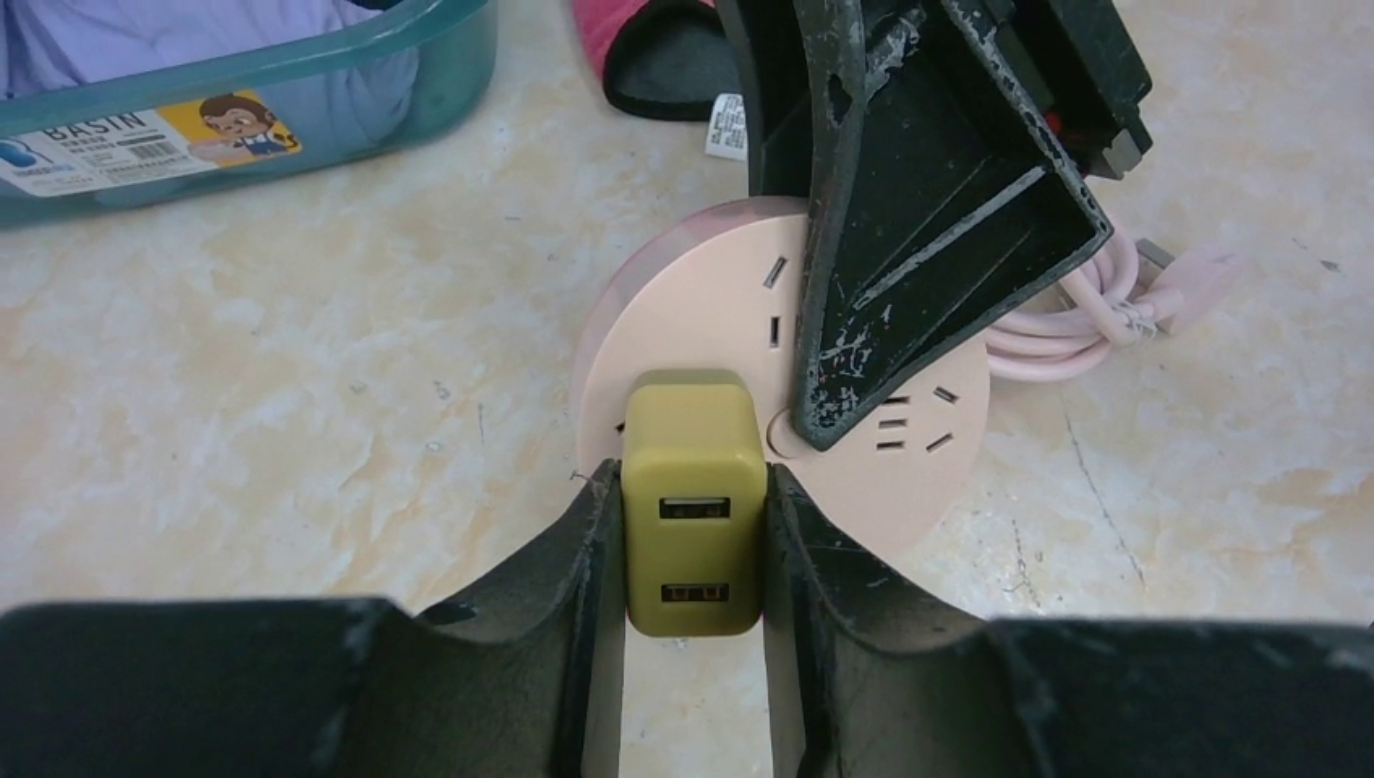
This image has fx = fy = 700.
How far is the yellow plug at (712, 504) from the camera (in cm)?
12.1
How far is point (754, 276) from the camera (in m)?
0.155
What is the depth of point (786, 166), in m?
0.169
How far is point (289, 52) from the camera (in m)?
0.268
